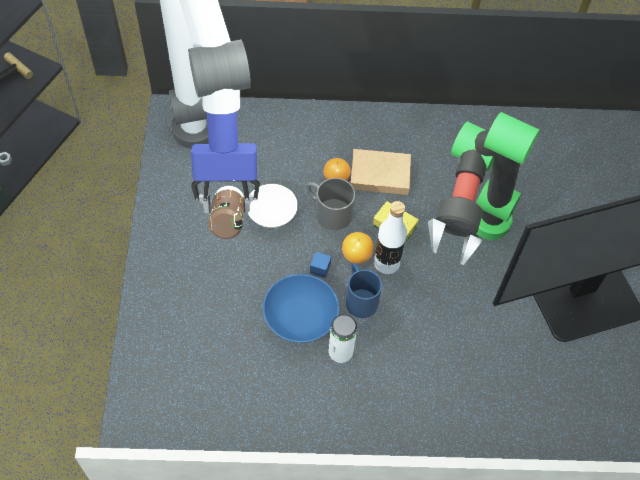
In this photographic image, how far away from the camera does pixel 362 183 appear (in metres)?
2.127

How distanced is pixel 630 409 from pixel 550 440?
0.631 feet

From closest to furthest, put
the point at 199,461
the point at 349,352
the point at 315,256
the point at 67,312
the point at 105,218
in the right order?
the point at 199,461
the point at 349,352
the point at 315,256
the point at 67,312
the point at 105,218

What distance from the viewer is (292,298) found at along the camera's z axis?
78.26 inches

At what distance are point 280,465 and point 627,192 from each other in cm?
110.0

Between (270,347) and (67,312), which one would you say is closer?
(270,347)

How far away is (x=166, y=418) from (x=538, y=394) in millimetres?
782

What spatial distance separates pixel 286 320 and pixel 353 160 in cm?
44.7

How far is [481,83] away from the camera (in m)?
2.305

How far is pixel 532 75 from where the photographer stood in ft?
7.468

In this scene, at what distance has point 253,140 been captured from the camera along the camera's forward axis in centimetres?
221.8

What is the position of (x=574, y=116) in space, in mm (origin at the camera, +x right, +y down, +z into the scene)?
(653, -317, 2292)

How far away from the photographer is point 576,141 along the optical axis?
2.250 metres

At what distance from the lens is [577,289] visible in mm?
1979

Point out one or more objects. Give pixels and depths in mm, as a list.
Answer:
- block (320, 264): 1998 mm
- box (381, 171): 2147 mm

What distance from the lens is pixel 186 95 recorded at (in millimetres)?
2069

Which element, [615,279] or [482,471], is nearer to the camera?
[482,471]

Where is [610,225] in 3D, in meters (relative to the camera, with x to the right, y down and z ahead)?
(0.555, -0.028, 1.709)
